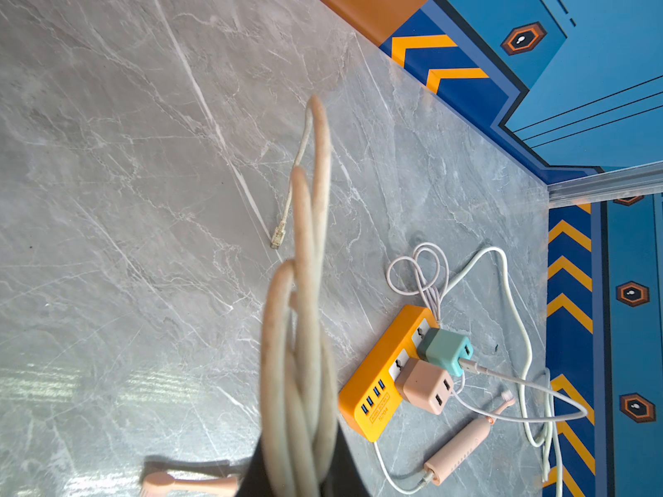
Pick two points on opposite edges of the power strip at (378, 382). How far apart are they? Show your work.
Physical size ≈ 15.9 cm
Opposite edges: (351, 427), (426, 308)
Apparent size = sqrt((426 - 351)^2 + (427 - 308)^2) = 141 px
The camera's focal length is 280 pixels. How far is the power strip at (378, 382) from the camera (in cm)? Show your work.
Distance = focal length * physical size / apparent size = 280 * 15.9 / 141 = 31.6 cm
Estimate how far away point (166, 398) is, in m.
0.231
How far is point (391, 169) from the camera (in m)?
0.384
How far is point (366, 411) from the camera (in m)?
0.294
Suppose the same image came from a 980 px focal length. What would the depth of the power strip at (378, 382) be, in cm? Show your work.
Distance = focal length * physical size / apparent size = 980 * 15.9 / 141 = 110.5 cm
